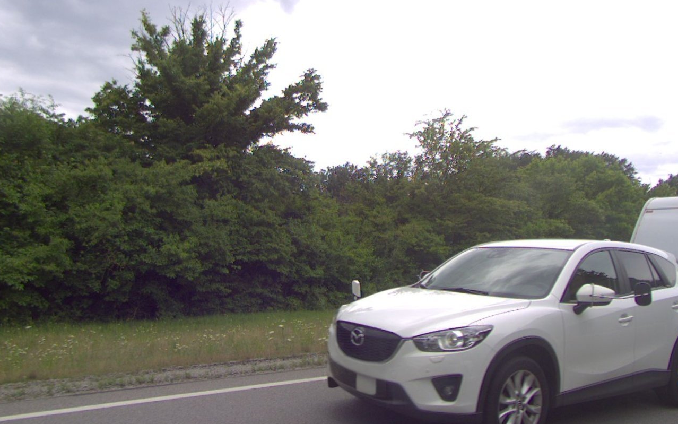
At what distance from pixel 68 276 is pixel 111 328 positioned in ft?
9.18

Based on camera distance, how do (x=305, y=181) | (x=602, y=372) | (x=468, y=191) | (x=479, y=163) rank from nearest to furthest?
1. (x=602, y=372)
2. (x=305, y=181)
3. (x=479, y=163)
4. (x=468, y=191)

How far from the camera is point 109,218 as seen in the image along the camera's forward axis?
13.2 metres

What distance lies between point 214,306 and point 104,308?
11.2 feet

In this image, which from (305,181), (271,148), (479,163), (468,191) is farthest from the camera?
(468,191)

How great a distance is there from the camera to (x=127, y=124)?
20.0 metres

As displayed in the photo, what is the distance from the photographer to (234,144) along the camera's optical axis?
19.8m

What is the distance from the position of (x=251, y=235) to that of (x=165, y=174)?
3.72m

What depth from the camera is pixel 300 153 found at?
24423 millimetres

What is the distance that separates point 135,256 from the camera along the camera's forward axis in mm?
13967

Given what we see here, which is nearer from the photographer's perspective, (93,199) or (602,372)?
(602,372)

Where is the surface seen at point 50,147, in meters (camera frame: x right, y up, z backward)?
(-9.79, 2.11, -17.04)

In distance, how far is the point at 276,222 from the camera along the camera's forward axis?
1799 cm

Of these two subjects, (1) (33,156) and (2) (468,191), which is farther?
(2) (468,191)

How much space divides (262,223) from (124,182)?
4783mm

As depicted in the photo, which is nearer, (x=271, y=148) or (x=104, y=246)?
(x=104, y=246)

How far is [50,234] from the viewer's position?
1538cm

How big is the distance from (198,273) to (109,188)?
3457 mm

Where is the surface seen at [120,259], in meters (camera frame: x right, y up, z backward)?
(-6.03, -1.24, -13.85)

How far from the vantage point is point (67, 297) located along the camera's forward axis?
48.6 feet

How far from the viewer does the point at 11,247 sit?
13.4 meters

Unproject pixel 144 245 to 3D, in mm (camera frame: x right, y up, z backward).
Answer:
(-5513, -912, -14265)

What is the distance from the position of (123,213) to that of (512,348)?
12.2 meters
